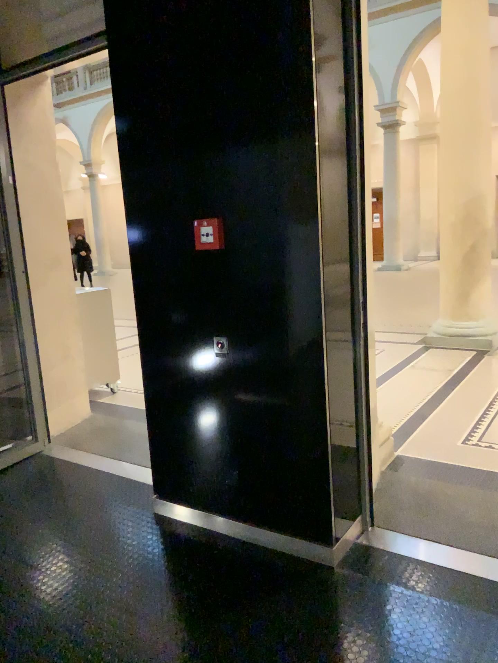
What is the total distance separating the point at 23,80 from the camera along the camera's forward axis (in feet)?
12.0

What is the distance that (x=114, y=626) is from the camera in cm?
218

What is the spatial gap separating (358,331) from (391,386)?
223 centimetres

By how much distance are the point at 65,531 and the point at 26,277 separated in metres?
1.81

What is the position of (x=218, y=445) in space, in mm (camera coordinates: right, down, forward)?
(-145, 587, 2676)

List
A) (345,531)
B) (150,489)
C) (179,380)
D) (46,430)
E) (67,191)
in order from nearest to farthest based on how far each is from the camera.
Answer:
(345,531)
(179,380)
(150,489)
(46,430)
(67,191)

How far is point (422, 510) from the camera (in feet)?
9.18

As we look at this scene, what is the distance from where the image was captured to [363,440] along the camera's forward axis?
9.44 ft

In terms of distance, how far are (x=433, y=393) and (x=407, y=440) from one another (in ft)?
3.30

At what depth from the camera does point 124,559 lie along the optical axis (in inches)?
102

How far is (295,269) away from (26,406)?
2571 mm

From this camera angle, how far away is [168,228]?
2.58 metres

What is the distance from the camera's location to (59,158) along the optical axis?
169 inches

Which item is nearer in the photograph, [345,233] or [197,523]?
[345,233]

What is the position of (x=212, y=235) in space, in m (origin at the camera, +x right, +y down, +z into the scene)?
(-0.16, -0.39, 2.44)

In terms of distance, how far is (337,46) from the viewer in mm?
2270

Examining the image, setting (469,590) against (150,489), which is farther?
(150,489)

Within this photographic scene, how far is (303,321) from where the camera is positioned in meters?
2.30

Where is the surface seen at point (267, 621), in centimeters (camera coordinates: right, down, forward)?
(7, 114, 212)

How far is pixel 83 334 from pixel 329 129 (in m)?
3.35

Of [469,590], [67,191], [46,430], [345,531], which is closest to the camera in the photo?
[469,590]

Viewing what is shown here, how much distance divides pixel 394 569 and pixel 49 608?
1.46 meters

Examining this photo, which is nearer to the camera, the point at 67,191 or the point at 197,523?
the point at 197,523
